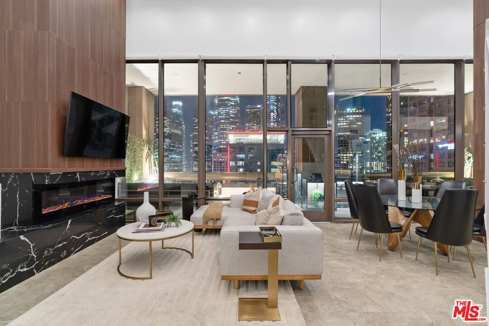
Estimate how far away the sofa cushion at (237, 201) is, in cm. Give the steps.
Edges: (229, 200), (243, 200)
Real size ≈ 26.9 cm
Size in pixels = 243 − 229 = 14 px
Focal length ≈ 230 px
Depth = focal length × real size ÷ size in pixels = 230 × 26.9 ÷ 14 = 441.9 cm
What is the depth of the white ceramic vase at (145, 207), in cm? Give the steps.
Edges: (148, 192), (137, 218)
Real size ≈ 35.7 cm
Size in pixels = √((148 − 137)² + (218 − 192)²) = 28 px
Depth = focal length × real size ÷ size in pixels = 230 × 35.7 ÷ 28 = 293.2 cm
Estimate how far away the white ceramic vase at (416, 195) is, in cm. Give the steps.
Edges: (420, 185), (421, 202)
Real size ≈ 25.2 cm
Size in pixels = √((421 − 420)² + (202 − 185)²) = 17 px
Depth = focal length × real size ÷ size in pixels = 230 × 25.2 ÷ 17 = 340.9 cm
